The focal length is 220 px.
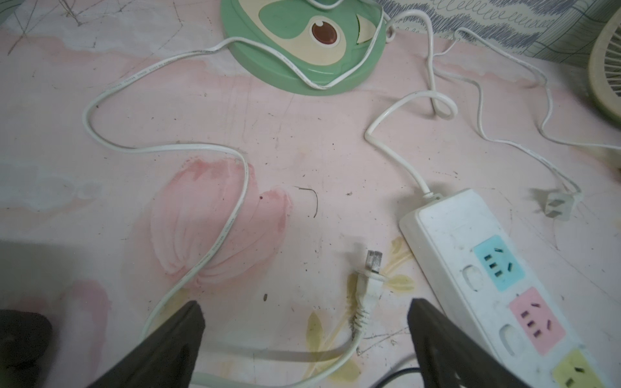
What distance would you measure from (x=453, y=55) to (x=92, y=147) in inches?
19.78

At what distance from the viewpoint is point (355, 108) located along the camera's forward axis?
0.880ft

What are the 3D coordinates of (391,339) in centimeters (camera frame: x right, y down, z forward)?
(6.5, 10.9, 16.8)

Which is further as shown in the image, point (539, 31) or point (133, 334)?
point (539, 31)

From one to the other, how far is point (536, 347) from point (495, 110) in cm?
29.2

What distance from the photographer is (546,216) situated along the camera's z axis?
0.819 ft

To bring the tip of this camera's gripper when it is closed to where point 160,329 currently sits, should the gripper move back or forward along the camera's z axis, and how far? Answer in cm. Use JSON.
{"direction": "back", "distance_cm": 2.0}

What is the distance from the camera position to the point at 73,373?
13.0cm

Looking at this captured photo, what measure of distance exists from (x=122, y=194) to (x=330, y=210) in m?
0.18

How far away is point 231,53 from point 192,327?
0.939ft

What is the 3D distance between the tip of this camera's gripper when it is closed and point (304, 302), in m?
0.08

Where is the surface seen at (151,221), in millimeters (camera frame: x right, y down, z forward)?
(-124, 24, 174)

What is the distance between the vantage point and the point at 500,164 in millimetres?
272

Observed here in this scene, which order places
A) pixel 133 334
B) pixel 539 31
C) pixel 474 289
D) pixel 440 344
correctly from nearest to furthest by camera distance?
1. pixel 440 344
2. pixel 133 334
3. pixel 474 289
4. pixel 539 31

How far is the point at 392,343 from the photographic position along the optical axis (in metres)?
0.17

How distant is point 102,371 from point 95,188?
0.12 metres

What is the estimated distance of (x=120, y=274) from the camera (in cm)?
15.6

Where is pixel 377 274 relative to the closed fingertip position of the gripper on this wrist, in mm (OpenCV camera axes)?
(52, 8, 64)

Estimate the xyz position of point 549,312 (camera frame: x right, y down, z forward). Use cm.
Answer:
(18.8, 8.9, 16.8)

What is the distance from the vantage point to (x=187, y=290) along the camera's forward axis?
0.16 meters

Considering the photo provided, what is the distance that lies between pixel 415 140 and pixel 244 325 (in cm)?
25.3

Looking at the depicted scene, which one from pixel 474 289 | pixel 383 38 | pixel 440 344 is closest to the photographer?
pixel 440 344

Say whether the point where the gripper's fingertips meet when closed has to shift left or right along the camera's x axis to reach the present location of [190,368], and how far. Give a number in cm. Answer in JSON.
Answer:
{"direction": "left", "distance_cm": 4.6}

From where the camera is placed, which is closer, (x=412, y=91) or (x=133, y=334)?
(x=133, y=334)

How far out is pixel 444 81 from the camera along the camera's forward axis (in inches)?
12.84

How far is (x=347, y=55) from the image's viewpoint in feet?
0.85

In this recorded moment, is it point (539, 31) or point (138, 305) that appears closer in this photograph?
point (138, 305)
